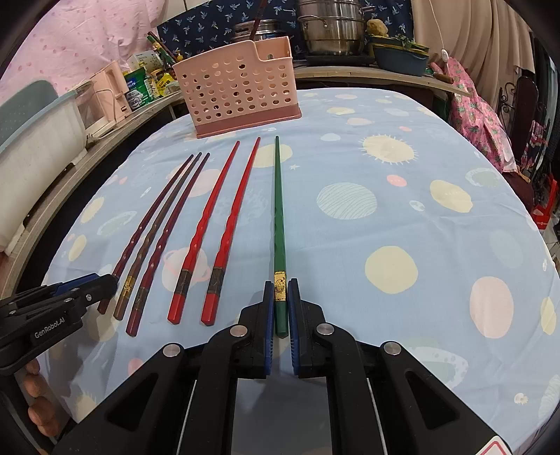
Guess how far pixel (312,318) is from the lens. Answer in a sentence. The camera is 3.3 inches from pixel (312,318).
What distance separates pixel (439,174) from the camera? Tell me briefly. Estimated at 6.8 inches.
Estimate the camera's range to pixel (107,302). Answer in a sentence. I'd say 5.5 inches.
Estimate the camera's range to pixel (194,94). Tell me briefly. Depth: 10.7 inches.
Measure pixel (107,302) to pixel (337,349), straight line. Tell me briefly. Roughly 7.5 inches in a straight line.
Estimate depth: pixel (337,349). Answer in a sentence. That's 2.5 inches.
